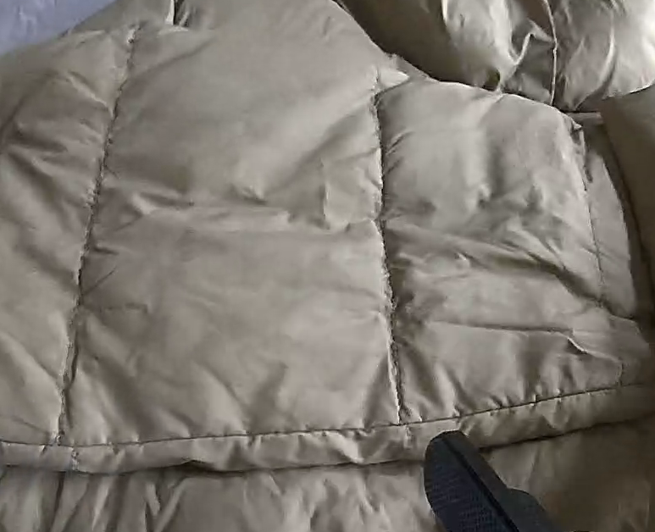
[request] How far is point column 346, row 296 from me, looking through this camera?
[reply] 17.0 cm
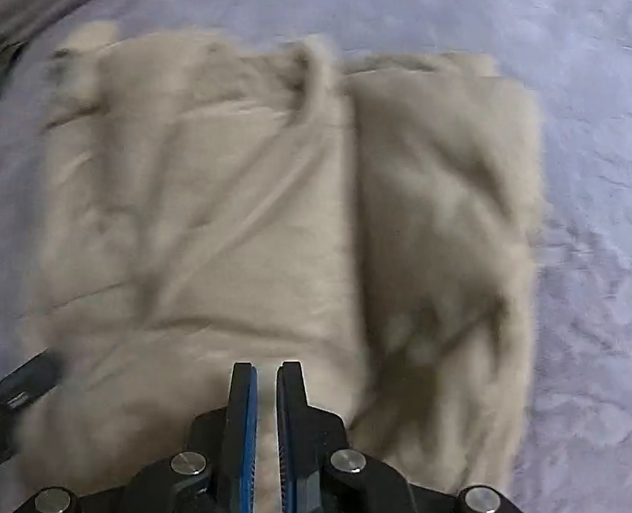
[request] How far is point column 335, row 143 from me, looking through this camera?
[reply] 18.2 cm
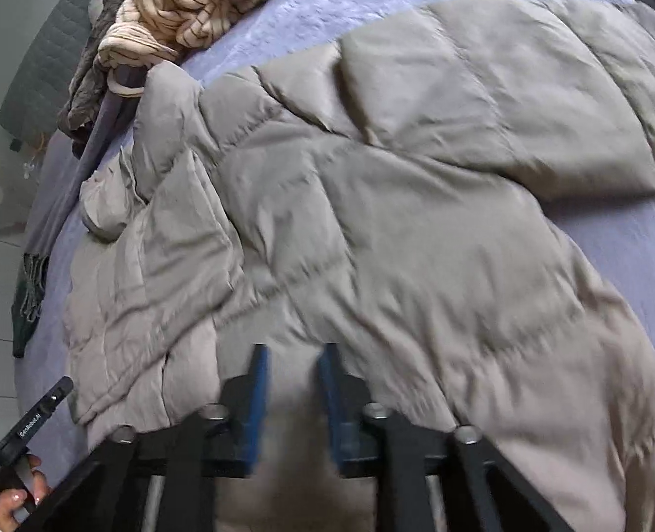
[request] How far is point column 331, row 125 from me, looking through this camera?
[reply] 16.2 cm
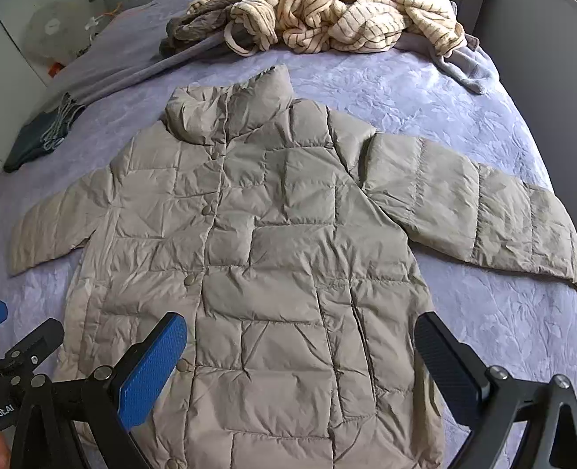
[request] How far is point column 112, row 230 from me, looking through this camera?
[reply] 38.8 cm
